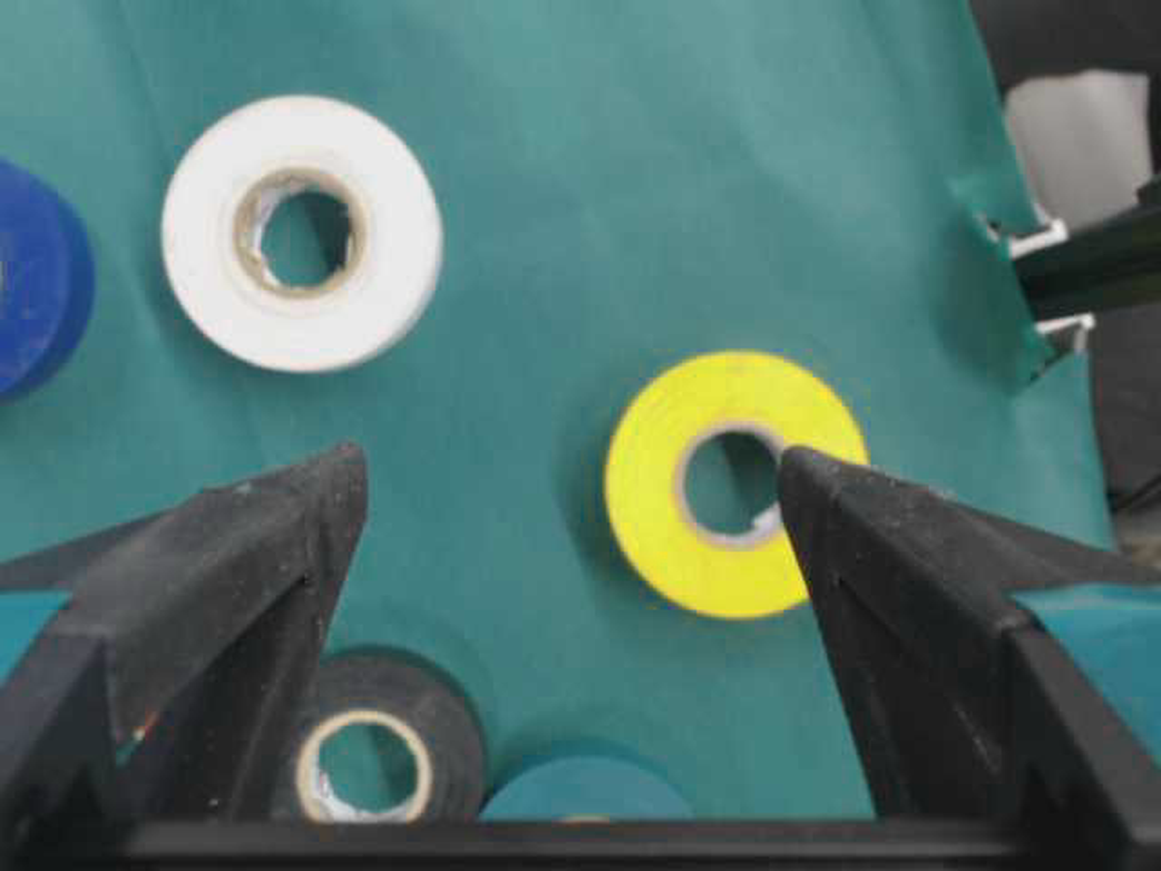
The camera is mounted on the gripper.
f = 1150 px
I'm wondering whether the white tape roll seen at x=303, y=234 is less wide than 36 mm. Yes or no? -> no
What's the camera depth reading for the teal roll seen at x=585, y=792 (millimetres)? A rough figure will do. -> roughly 321 mm
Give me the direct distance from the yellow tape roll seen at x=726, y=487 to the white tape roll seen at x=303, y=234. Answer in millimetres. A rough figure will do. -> roughly 146 mm
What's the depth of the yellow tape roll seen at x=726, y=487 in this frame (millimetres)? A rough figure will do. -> roughly 343 mm
